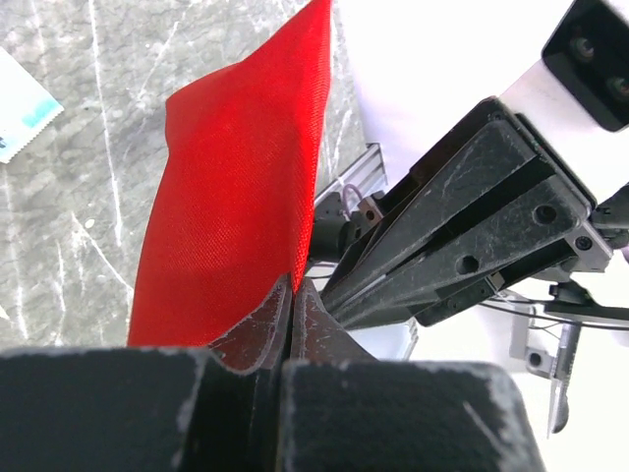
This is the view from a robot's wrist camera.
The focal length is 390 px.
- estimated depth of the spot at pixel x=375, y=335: 82.8 cm
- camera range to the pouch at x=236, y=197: 16.6 cm
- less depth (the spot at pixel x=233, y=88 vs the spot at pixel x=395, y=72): the spot at pixel x=233, y=88
